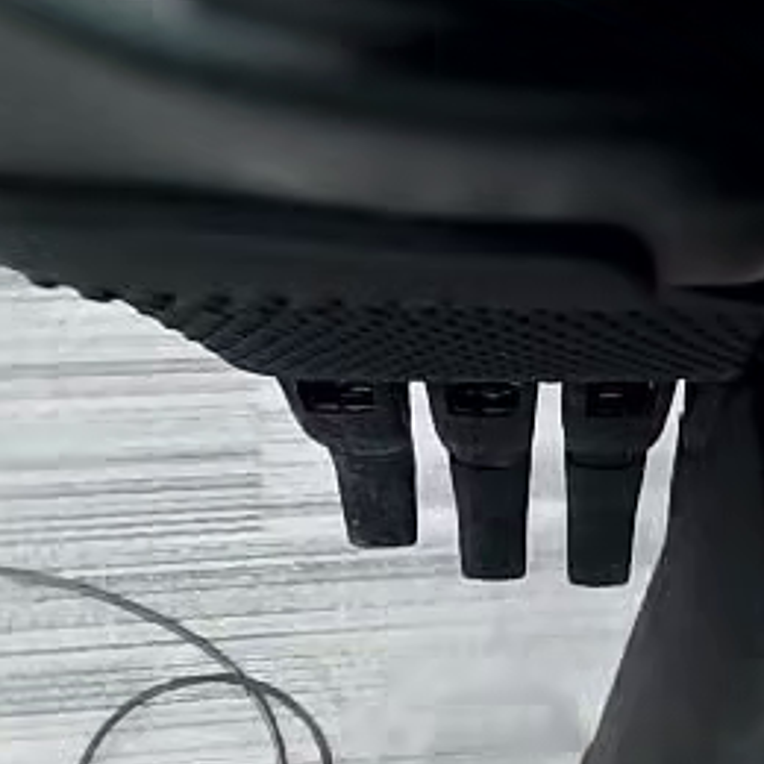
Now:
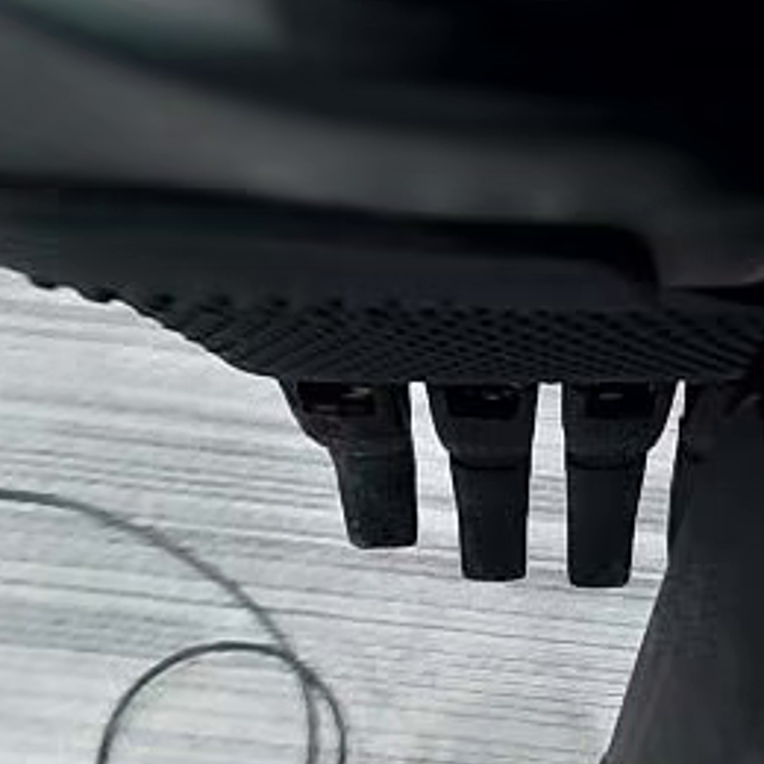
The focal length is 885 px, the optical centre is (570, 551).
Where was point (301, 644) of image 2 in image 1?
[253, 667]
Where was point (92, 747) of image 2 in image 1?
out of view
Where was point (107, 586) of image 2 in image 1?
[46, 645]
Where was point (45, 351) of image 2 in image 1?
out of view
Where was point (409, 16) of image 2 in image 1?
on the gripper
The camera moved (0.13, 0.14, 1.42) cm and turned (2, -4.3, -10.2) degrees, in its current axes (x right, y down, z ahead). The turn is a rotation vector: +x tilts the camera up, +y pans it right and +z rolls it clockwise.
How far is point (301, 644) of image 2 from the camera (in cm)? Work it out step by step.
Same point in image 1: (253, 667)
Lens distortion: small
Without the rotation = (253, 667) rotated by (-2, 4.3, 10.2) degrees = (307, 644)
Disparity in x = 307 - 301 = 6 px, too small to triangulate
Estimated depth: about 54.8 cm
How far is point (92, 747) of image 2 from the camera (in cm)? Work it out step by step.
Same point in image 1: out of view, so can't triangulate
Estimated depth: about 53.0 cm
